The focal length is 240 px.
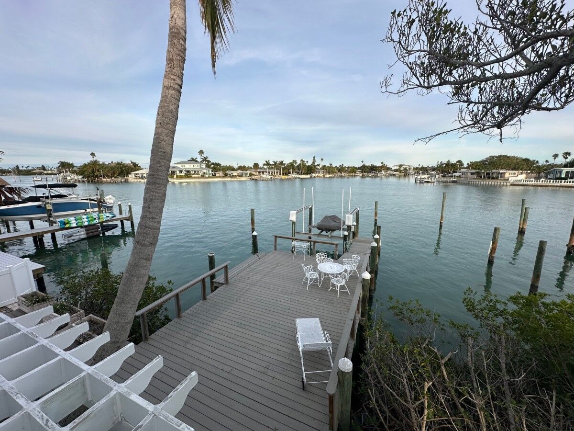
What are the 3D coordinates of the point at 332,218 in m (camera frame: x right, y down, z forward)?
(2.71, 0.18, 14.17)

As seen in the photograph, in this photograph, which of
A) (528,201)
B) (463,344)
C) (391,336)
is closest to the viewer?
(391,336)

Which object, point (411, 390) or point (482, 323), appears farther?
point (482, 323)

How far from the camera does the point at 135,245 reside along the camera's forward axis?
11.8 feet

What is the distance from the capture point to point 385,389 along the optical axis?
3.94 meters

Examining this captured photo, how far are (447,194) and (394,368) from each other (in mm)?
53028

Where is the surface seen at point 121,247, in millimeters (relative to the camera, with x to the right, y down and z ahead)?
(-12011, 2305, 17312)

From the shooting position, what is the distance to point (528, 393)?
3.72 metres

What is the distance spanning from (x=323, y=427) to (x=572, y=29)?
582cm

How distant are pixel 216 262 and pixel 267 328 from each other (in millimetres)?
9063

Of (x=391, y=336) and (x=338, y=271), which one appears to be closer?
(x=391, y=336)

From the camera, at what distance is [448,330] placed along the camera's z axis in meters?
7.88

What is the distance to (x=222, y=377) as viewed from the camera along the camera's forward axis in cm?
437

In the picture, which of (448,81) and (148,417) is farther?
(448,81)

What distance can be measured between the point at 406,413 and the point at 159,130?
18.8 feet

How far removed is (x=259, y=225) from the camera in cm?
2278

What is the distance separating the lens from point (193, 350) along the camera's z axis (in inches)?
198

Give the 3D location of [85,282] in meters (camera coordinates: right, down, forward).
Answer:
(-5.90, 1.96, 7.00)

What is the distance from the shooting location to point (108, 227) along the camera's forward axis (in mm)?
20047

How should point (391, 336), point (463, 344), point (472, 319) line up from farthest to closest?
1. point (472, 319)
2. point (463, 344)
3. point (391, 336)

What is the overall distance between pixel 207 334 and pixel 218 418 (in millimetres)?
2106

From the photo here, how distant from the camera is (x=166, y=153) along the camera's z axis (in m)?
3.55

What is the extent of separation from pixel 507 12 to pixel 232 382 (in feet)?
22.3
